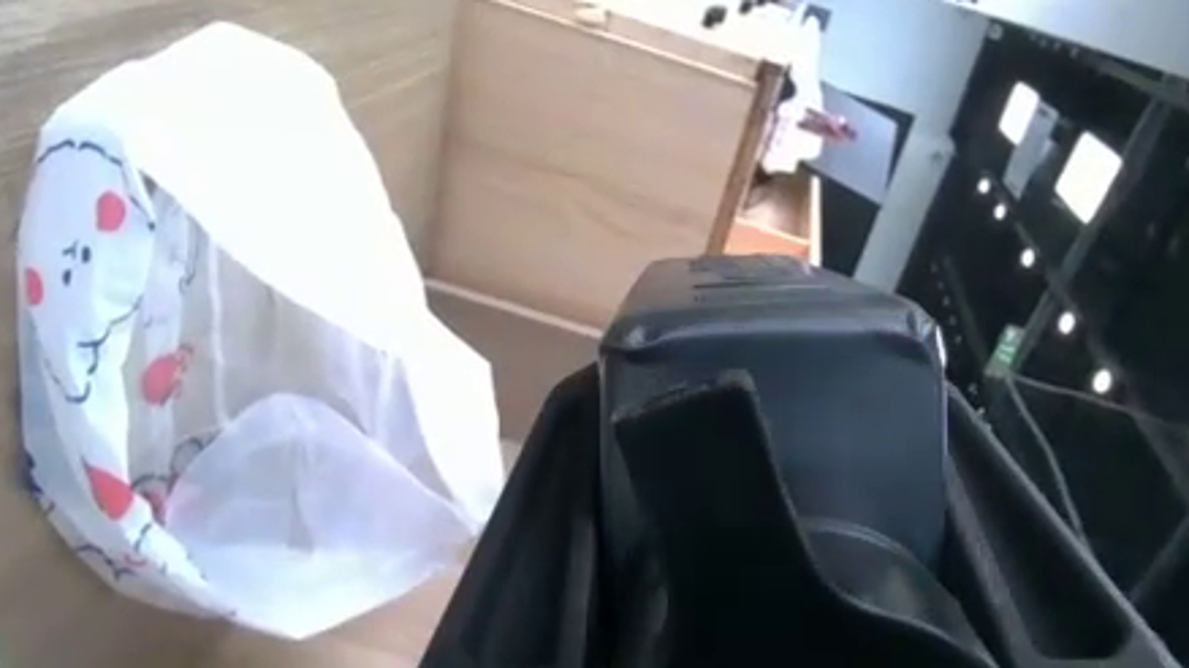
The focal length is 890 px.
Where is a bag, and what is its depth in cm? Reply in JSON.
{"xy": [259, 414], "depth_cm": 54.4}
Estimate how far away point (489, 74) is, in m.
0.743
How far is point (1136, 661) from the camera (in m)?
0.078
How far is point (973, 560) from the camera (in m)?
0.088
